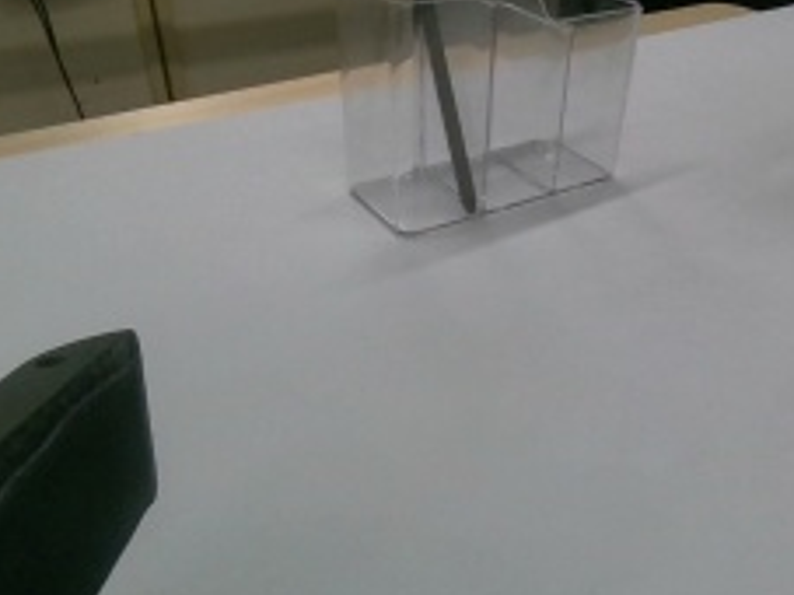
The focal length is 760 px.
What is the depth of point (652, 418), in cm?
24.7
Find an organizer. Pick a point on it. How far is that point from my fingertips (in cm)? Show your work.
Where the fingertips would meet: at (496, 357), depth ≈ 11.4 cm
Organizer: at (536, 33), depth ≈ 31.4 cm
Ahead = object depth - fingertip depth = 31.4 - 11.4 = 20.0 cm
Right of the fingertips ≈ 3.4 cm
Down from the fingertips ≈ -12.1 cm
Straight-line distance = √(ahead² + right² + down²) = √(20.0² + 3.4² + (-12.1)²) = 23.6 cm
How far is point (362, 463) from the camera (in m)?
0.230
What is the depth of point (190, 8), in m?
1.449
